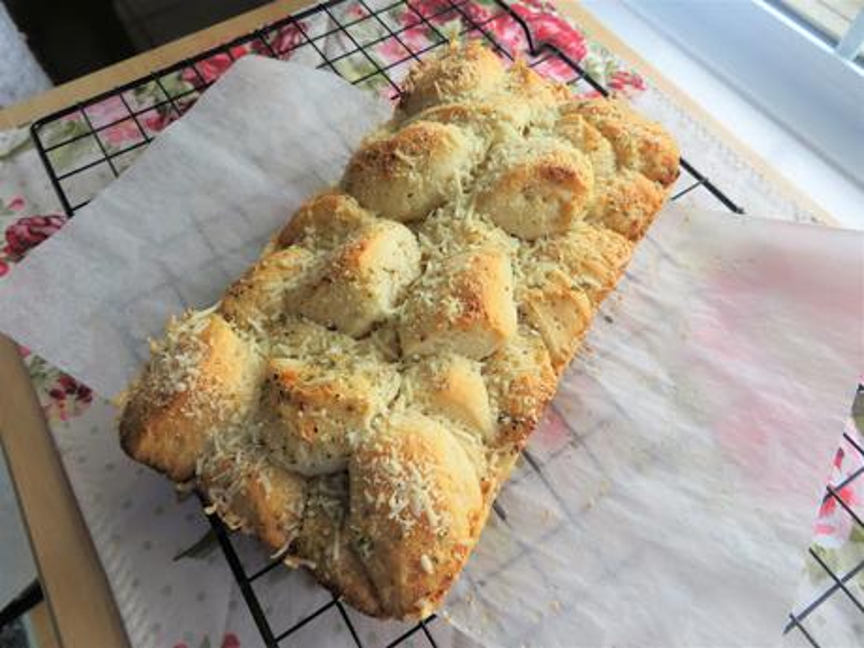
Q1. What's the depth to the pull-apart bread loaf? Tell me briefly.
A1. 18.8 inches.

Q2. which is deeper the point at (192, 241) or the point at (245, 436)
Answer in a sentence.
A2. The point at (192, 241) is the more distant one.

Q3. Estimate depth: the point at (175, 297). Answer in a sentence.
A3. That's 22.2 inches.

Q4. Not the pixel distance, the real one: how far is the pull-apart bread loaf located at (408, 327) from the point at (192, 241)? Tell me briefly.
A4. Best guess: 5.9 inches.

